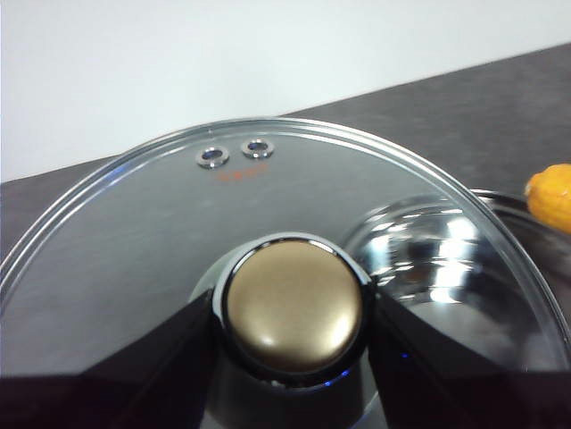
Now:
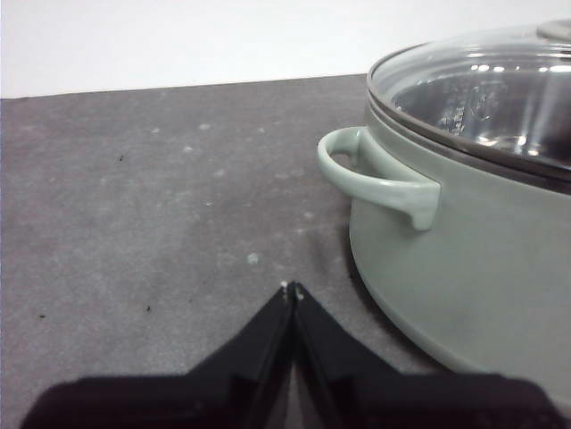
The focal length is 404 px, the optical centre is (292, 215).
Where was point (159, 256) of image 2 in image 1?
hidden
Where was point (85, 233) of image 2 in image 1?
hidden
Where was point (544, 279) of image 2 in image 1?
out of view
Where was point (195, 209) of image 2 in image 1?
hidden
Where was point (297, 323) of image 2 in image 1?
on the gripper
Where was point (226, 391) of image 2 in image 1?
on the gripper
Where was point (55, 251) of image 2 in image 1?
hidden
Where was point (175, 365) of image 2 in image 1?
out of view
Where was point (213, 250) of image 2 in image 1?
hidden
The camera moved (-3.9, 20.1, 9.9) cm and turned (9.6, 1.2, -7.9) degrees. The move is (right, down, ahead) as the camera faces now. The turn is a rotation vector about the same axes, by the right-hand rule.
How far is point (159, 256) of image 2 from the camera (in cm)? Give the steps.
Same point in image 1: hidden, so can't triangulate
Depth by eye ≈ 33.2 cm
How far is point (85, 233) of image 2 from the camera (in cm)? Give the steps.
Same point in image 1: hidden, so can't triangulate
Depth by eye ≈ 36.4 cm
